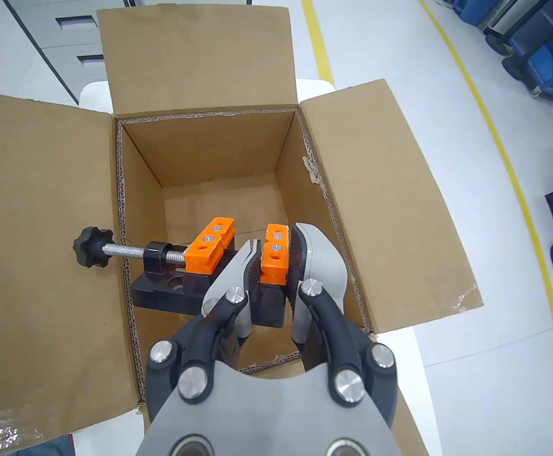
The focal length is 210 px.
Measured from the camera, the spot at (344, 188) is 24.9 cm away.
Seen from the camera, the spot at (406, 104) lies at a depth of 141.6 cm.
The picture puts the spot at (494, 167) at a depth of 140.6 cm.
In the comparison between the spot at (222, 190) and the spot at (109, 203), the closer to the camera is the spot at (109, 203).
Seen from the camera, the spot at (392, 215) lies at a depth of 23.6 cm.
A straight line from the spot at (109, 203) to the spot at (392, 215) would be 30.0 cm long.
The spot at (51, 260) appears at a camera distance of 17.0 cm.
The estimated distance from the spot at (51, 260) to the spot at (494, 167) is 227.4 cm.
